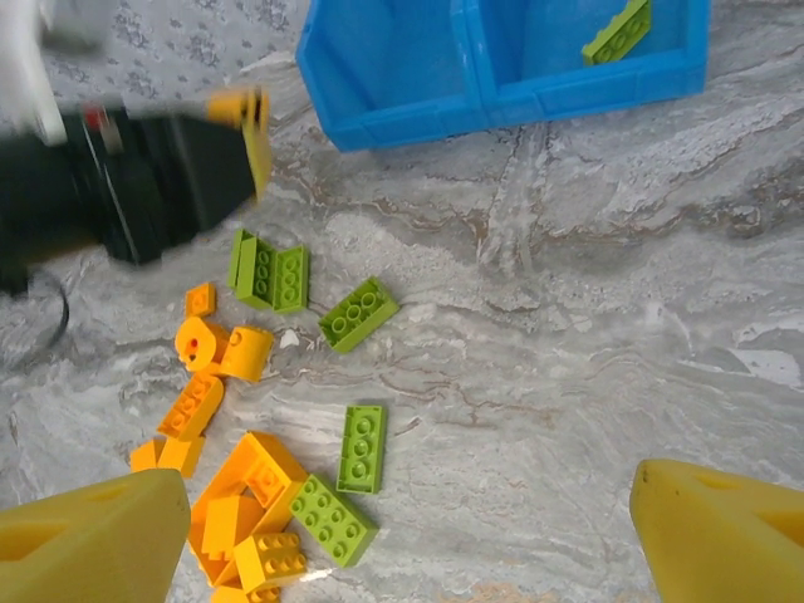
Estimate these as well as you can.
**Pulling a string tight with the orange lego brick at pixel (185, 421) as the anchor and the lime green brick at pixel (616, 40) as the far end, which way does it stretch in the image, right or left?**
Right.

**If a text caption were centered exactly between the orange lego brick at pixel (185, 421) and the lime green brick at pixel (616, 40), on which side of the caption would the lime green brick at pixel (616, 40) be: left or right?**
Right.

